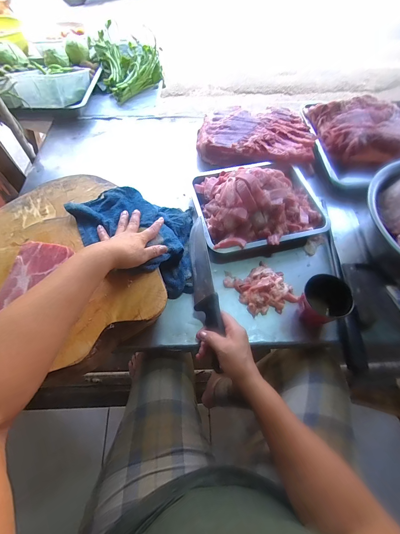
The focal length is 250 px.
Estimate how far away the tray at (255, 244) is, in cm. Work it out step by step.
Endpoints: (198, 216), (313, 190)
Real size ≈ 29.0 cm
Apparent size = √((313 - 198)² + (216 - 190)²) = 118 px
Depth = focal length × real size / apparent size = 250 × 29.0 / 118 = 61.4 cm
